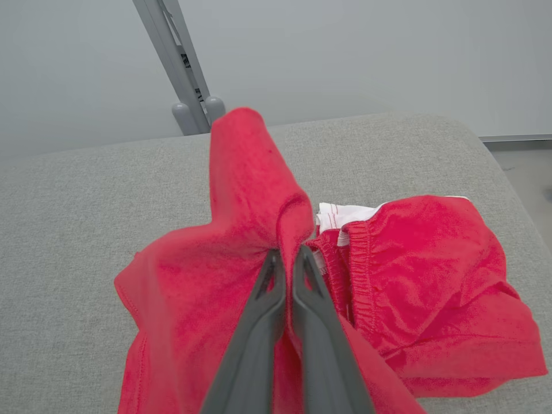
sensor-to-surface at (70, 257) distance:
275mm
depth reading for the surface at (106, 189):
329mm
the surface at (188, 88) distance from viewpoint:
604mm
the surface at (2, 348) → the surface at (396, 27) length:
678mm
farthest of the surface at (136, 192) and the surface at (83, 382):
the surface at (136, 192)
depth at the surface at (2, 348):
228mm
